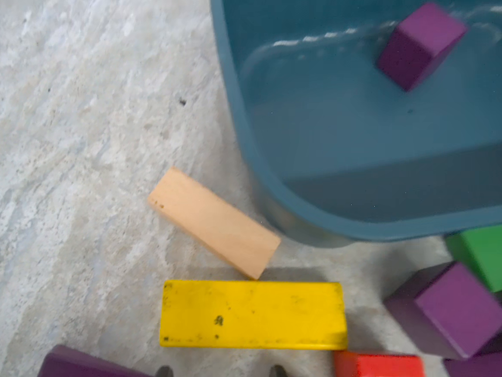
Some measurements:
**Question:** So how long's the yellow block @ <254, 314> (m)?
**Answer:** ~0.088 metres.

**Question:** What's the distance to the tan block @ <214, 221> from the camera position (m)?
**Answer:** ~0.155 metres.

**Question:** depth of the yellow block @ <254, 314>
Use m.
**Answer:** ~0.140 metres.

